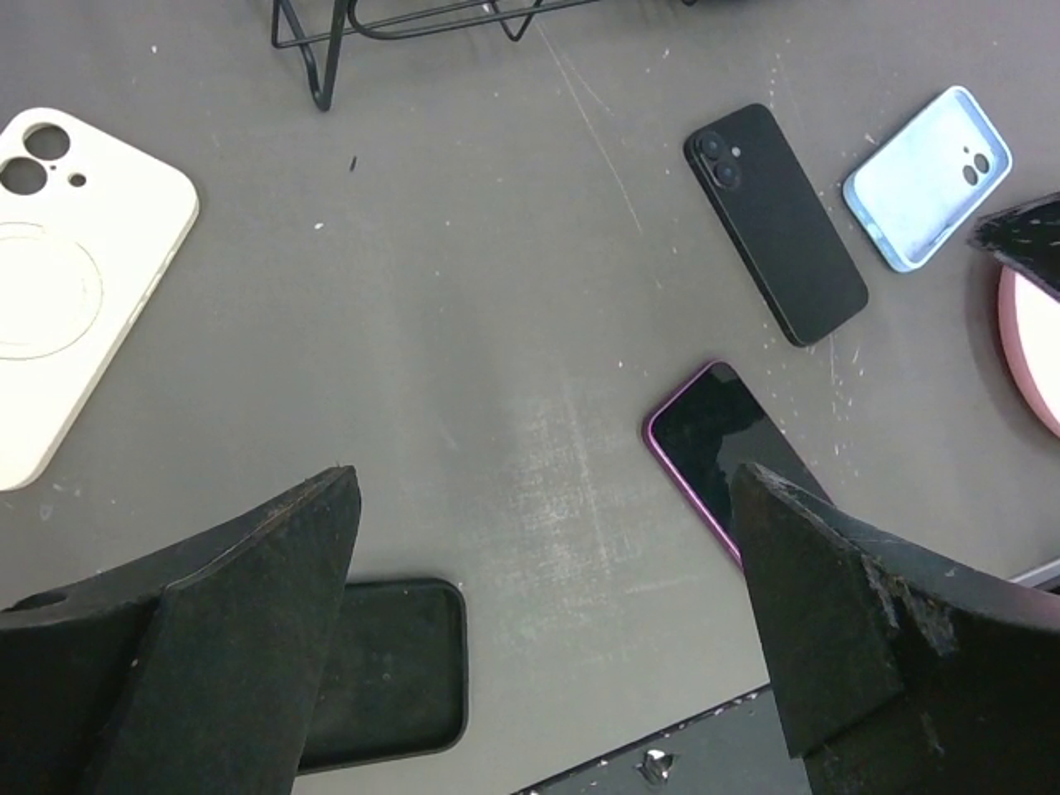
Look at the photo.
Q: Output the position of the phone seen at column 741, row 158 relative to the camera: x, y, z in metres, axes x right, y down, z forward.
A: (0.123, -0.146, 0.392)
